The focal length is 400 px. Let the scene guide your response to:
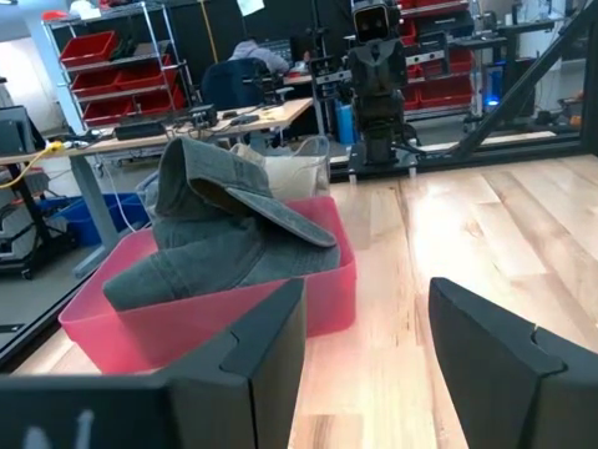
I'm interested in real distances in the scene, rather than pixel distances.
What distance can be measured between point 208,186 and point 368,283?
19.3cm

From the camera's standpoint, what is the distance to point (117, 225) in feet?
10.132

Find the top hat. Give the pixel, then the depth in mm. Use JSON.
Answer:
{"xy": [224, 205], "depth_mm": 385}

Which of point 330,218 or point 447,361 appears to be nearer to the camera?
point 447,361

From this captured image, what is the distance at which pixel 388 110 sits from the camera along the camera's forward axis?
68.6 cm

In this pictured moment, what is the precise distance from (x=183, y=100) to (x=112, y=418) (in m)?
5.002

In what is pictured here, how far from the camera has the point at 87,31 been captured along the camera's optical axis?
447.0cm

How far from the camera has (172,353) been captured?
373 mm

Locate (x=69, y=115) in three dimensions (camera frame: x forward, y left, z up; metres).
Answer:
(4.785, 2.590, 1.235)

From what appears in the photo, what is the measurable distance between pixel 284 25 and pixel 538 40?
2.516 m

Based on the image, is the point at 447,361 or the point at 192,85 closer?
the point at 447,361

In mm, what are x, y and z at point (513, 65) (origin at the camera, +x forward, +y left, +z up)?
(3455, -1929, 1427)

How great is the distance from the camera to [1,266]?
2778mm

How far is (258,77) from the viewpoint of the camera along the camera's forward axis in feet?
8.740

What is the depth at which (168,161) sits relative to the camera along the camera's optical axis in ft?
1.181

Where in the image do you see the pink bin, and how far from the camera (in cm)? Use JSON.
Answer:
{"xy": [201, 311], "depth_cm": 35.1}

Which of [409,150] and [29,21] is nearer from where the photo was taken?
[409,150]

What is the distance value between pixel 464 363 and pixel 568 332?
300 mm

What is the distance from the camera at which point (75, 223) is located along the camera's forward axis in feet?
10.058
